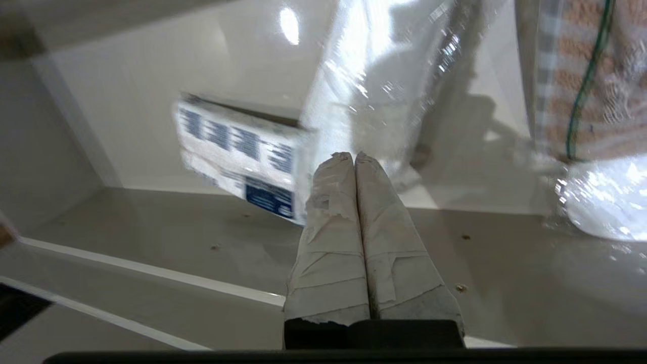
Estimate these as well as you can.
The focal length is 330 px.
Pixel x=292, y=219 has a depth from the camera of 35.6 cm.
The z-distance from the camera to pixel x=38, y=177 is 53.5 cm.
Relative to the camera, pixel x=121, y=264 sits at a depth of 36.3 cm.
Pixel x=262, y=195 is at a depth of 37.1 cm.
